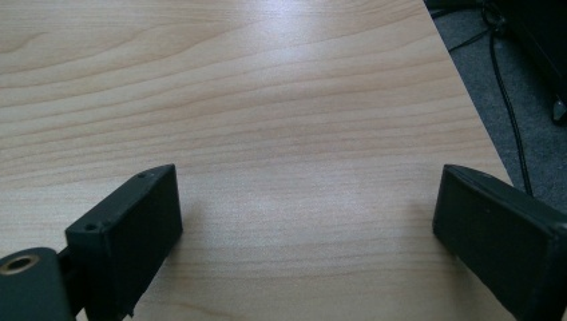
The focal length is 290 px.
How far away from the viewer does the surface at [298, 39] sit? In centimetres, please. about 14.2cm
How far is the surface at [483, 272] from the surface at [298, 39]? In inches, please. about 4.7in
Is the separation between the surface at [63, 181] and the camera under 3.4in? no
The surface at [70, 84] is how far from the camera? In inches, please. about 5.1in
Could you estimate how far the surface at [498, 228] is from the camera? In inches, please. about 2.4in
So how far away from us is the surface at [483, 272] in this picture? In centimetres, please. about 6.6cm
